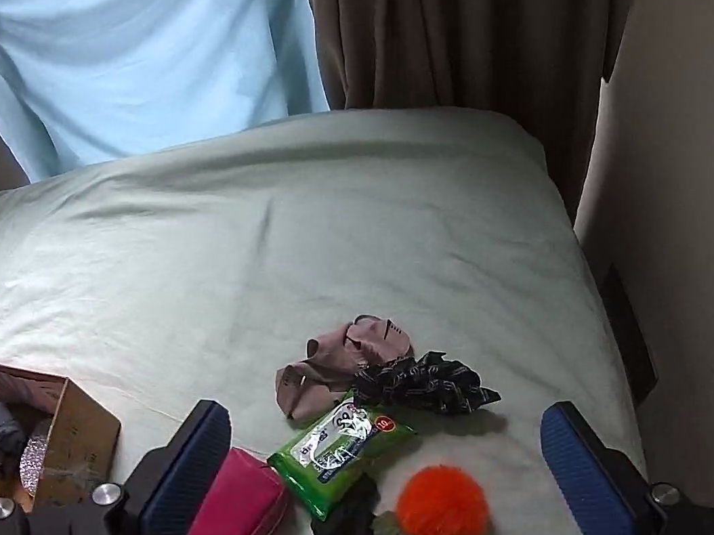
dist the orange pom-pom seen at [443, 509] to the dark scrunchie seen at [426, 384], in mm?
113 mm
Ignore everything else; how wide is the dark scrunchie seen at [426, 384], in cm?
5.2 cm
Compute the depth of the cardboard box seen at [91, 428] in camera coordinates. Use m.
0.313 m
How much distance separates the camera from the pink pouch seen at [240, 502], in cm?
28.6 cm
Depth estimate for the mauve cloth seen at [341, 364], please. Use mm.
370 mm
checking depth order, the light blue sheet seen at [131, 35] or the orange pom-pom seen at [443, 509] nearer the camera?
the orange pom-pom
